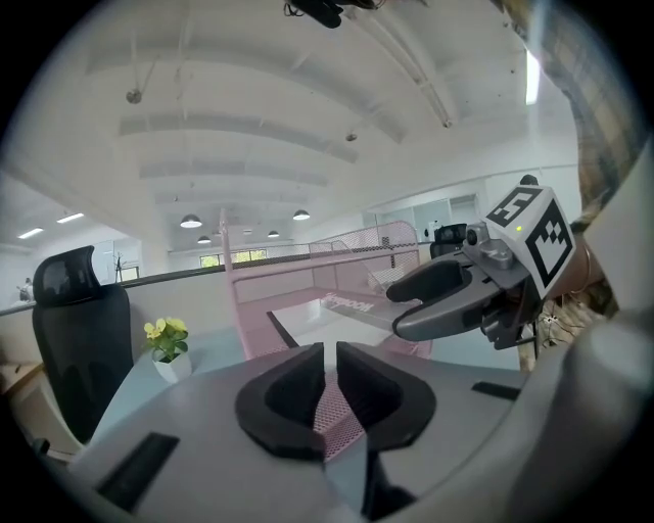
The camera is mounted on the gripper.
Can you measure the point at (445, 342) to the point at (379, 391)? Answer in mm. 378 mm
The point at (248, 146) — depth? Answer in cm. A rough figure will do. 274 cm
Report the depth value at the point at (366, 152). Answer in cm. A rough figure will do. 344 cm
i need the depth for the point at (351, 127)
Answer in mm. 2616 mm
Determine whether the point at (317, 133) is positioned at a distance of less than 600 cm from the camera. yep
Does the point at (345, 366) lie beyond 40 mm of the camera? yep
